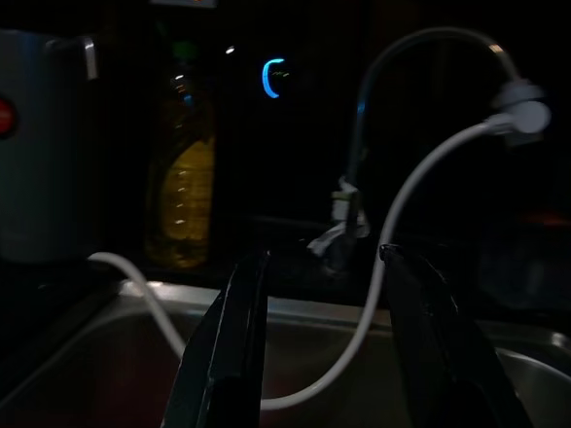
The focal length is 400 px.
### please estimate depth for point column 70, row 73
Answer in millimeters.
roughly 391 mm

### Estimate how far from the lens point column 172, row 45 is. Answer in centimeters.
roughly 43.3 cm

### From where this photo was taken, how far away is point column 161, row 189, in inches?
roughly 18.9 in

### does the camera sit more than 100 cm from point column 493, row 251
nope

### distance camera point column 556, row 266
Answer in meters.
roughly 0.442 m

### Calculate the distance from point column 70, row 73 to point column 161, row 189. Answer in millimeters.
roughly 155 mm

